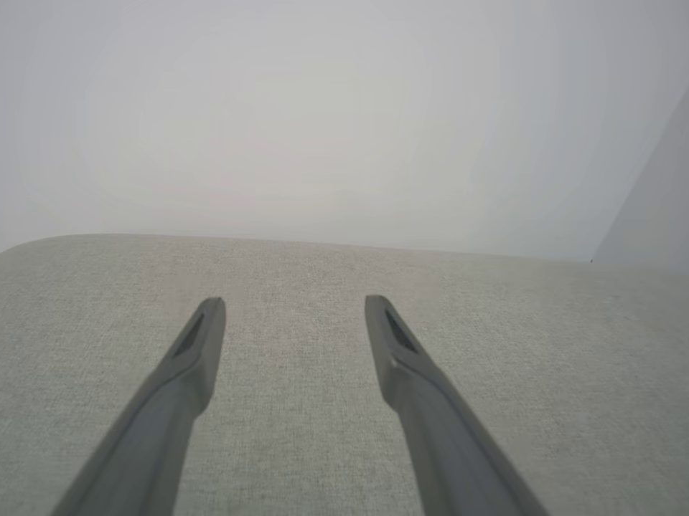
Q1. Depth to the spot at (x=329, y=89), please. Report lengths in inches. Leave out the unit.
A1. 21.1

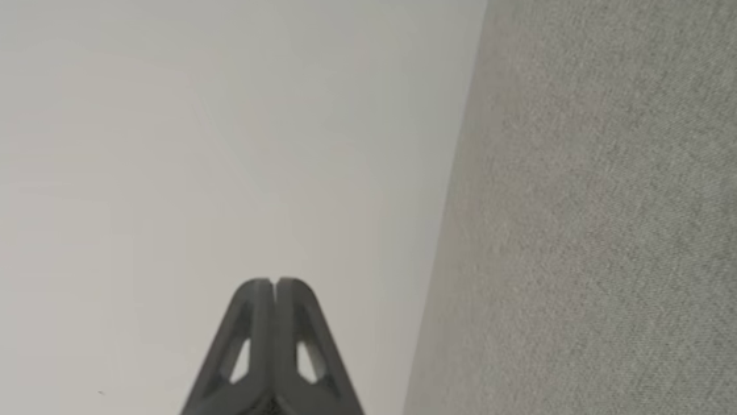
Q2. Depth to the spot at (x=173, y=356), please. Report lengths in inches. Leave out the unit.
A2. 26.6

